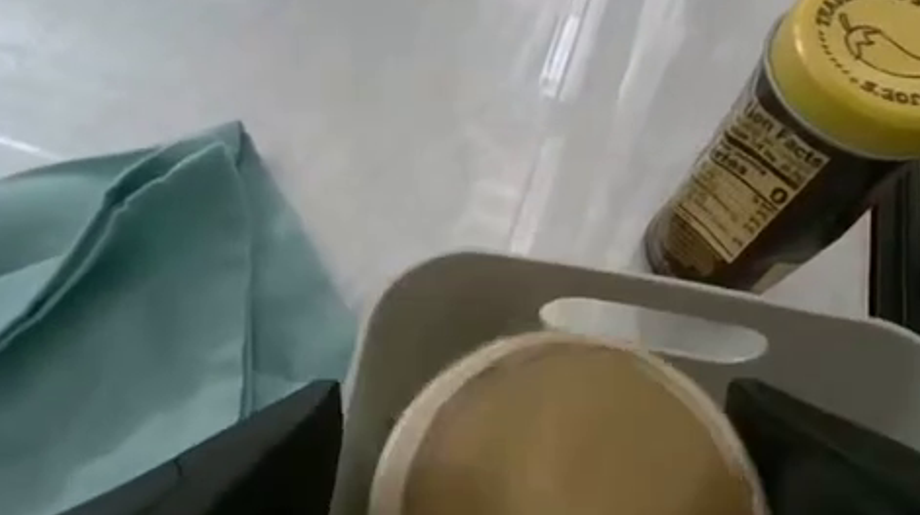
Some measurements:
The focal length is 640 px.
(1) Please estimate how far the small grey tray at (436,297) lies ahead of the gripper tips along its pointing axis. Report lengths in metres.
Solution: The small grey tray at (436,297) is 0.045 metres ahead.
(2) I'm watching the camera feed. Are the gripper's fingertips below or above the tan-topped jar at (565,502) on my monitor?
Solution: The gripper's fingertips appear above the tan-topped jar at (565,502) in the frame.
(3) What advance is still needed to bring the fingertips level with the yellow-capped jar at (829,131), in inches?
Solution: Around 2.3 inches to go.
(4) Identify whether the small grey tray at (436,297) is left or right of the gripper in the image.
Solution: Left, no doubt.
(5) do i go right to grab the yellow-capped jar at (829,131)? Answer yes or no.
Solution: yes
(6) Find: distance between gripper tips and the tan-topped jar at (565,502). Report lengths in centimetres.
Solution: It's 2.3 centimetres.
